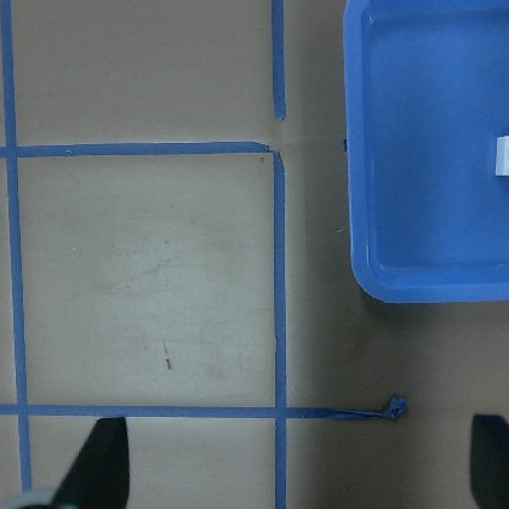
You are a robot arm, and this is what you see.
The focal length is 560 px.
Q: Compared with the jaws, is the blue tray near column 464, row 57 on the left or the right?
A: Right
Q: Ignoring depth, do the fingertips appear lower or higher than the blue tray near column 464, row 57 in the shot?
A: Lower
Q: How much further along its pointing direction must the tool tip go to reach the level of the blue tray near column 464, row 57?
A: 13.1 inches
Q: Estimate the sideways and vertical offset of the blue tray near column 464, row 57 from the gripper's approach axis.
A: 6.2 inches to the right / 6.2 inches up
